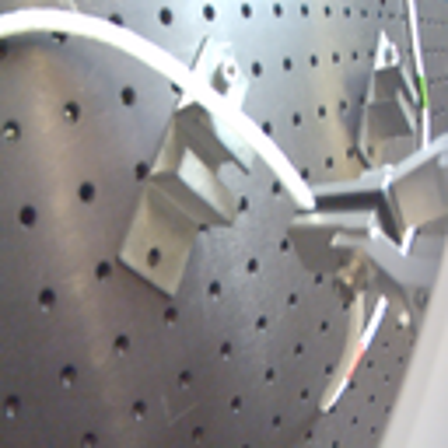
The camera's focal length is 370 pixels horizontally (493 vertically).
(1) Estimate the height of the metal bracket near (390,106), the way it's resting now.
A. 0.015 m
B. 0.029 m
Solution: B
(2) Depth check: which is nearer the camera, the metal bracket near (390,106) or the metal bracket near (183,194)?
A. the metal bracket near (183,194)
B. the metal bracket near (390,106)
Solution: A
